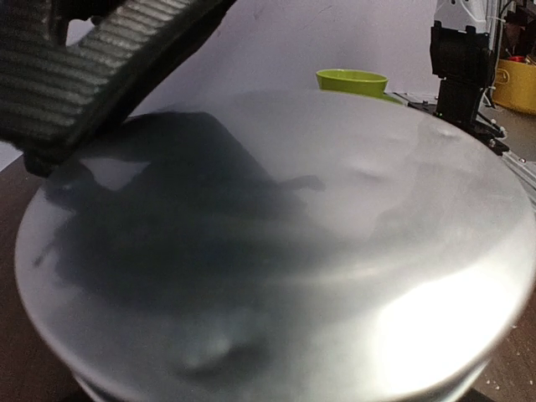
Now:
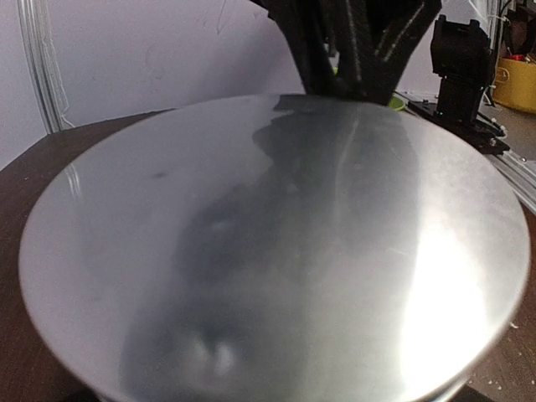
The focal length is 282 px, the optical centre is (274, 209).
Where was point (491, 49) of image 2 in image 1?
[490, 50]
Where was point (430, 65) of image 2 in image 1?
[429, 67]
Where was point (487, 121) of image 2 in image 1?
[486, 122]
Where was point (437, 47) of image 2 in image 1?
[436, 50]
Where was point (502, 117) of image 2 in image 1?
[501, 118]
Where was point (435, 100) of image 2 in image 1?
[434, 102]
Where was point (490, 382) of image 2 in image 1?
[488, 381]
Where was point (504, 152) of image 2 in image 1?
[503, 153]
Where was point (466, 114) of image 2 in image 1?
[465, 115]
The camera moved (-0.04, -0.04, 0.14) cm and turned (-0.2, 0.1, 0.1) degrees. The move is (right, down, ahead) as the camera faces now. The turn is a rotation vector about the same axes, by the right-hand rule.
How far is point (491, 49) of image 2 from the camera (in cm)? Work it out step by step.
Same point in image 1: (490, 50)
Lens distortion: too large to triangulate
Estimated depth ≈ 25.4 cm
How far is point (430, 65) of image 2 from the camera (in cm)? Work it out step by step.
Same point in image 1: (429, 67)
Lens distortion: too large to triangulate
Estimated depth ≈ 50.9 cm
